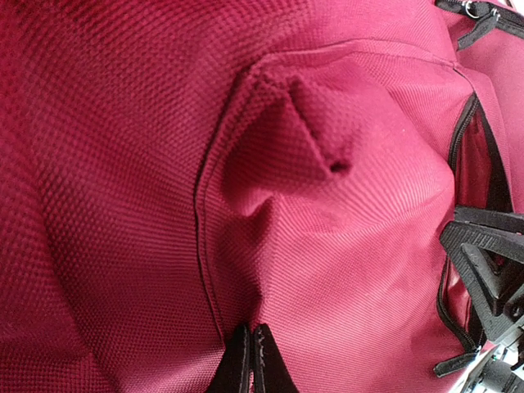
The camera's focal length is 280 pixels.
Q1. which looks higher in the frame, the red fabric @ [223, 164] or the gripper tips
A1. the red fabric @ [223, 164]

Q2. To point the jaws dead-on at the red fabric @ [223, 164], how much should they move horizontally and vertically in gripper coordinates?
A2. left 0.4 inches / up 2.4 inches

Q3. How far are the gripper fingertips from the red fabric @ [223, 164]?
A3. about 2.5 inches

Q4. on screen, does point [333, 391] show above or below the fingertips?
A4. below

